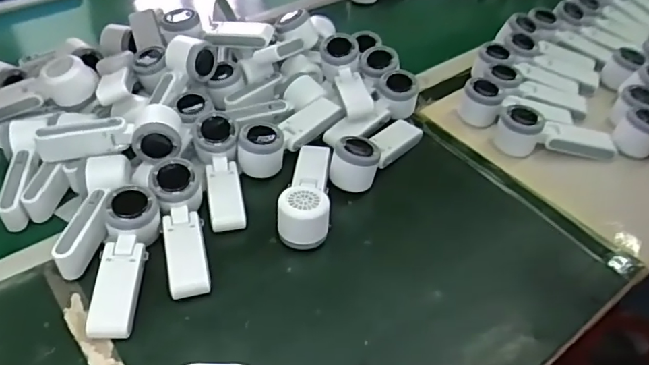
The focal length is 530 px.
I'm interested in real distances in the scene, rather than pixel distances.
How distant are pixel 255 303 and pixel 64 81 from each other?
1.279ft

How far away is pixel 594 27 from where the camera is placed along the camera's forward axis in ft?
3.088

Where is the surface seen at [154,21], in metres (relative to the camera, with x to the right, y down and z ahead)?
(-0.268, -0.254, 0.835)

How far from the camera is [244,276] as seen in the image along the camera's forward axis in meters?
0.579

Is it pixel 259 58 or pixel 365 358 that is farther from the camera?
pixel 259 58

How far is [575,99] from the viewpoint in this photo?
2.662 ft

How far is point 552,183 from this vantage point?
2.590 ft

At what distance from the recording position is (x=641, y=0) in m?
1.018

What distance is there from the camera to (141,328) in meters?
0.522

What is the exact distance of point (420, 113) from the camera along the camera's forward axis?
2.649 feet

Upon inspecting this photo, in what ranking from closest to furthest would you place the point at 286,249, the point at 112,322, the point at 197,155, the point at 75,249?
the point at 112,322 → the point at 75,249 → the point at 286,249 → the point at 197,155

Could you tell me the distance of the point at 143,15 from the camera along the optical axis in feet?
2.746

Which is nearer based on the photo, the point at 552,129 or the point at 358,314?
the point at 358,314

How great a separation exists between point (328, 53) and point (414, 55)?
0.492m

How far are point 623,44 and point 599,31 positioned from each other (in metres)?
0.069

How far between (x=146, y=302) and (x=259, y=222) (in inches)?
6.47

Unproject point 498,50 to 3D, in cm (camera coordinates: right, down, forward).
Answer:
(27.6, -21.0, 84.5)

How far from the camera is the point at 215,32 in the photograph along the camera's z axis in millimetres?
796

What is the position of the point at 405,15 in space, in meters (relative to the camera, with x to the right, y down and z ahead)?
(0.175, -0.361, 1.153)

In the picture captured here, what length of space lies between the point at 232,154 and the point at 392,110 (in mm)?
241

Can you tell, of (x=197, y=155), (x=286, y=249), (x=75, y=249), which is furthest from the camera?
(x=197, y=155)

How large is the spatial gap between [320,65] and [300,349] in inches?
18.48

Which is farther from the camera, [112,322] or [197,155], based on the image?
[197,155]
